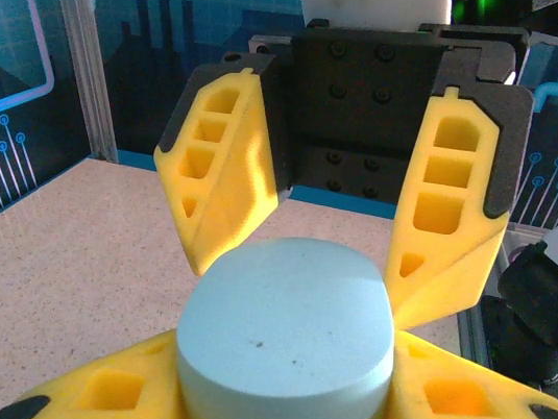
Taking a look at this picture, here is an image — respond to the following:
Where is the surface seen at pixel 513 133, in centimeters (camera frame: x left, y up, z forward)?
(-5.8, 1.9, 9.9)

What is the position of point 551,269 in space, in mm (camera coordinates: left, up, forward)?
(-255, -56, 374)

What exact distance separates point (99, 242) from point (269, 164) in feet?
1.729

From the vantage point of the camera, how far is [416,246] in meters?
0.093

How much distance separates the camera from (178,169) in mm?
120

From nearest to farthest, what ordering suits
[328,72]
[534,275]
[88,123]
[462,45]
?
[462,45], [328,72], [534,275], [88,123]

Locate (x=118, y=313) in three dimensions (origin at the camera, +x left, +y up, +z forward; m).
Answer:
(0.195, -0.126, 0.491)

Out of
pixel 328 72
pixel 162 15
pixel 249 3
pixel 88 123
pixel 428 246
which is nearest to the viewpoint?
pixel 428 246

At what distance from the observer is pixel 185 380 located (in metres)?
0.064

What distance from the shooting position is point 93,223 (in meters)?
0.638

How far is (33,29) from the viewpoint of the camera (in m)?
0.666

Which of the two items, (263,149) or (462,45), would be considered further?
(263,149)

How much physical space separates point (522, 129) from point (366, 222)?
592 mm

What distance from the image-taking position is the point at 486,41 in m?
0.119

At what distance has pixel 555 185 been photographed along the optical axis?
0.646 m

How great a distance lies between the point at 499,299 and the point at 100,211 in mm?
612

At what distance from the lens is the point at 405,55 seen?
126 mm

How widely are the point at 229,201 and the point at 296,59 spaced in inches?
2.24

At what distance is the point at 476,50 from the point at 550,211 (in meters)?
0.681

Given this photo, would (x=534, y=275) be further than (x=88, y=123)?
No

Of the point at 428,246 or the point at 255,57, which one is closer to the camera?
the point at 428,246

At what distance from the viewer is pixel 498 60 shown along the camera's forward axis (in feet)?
0.366

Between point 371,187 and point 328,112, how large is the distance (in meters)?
0.036
